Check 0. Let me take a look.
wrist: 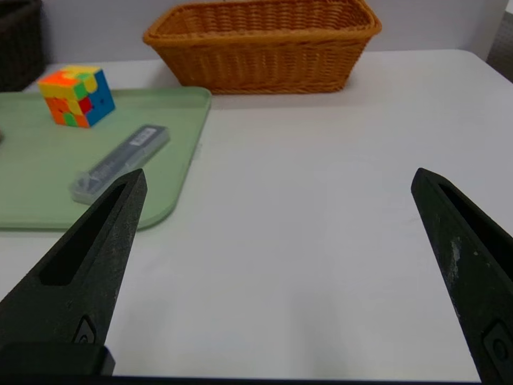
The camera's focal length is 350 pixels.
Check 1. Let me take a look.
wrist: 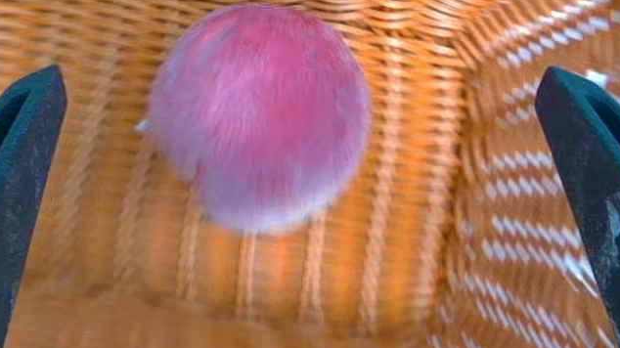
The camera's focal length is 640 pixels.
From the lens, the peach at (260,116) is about 19 cm away.
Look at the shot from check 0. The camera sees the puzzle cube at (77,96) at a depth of 40 cm.
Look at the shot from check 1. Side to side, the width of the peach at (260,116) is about 7 cm.
